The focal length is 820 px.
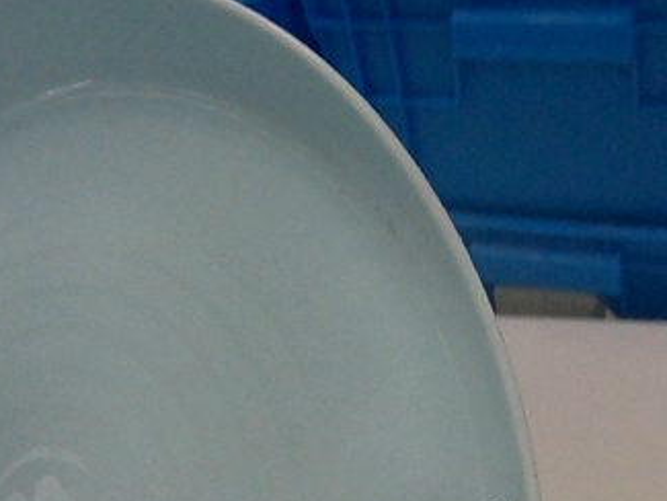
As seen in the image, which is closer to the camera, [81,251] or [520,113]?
[81,251]

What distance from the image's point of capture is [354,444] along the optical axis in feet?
0.383

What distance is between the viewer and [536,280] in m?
0.556

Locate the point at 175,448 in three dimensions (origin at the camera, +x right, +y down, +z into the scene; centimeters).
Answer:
(-2.5, 3.2, 13.3)

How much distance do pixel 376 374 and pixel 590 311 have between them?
0.478 meters

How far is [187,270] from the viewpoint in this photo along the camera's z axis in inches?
5.39

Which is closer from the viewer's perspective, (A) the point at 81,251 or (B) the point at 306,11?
(A) the point at 81,251

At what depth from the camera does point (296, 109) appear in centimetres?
12.0

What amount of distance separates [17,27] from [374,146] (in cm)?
6.7

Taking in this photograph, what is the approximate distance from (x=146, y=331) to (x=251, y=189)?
3.0cm

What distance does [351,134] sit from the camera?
110mm

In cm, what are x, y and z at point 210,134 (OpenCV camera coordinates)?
(-1.9, -1.8, 13.5)

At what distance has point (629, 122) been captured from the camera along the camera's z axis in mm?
482

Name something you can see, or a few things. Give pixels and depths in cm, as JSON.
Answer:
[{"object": "pale sky-blue round glossy tray", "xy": [93, 432], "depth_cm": 14.2}]

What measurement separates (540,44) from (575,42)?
0.065 ft

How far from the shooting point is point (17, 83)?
0.148 meters

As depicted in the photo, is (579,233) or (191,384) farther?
(579,233)

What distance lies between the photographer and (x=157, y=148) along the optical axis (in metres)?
0.140
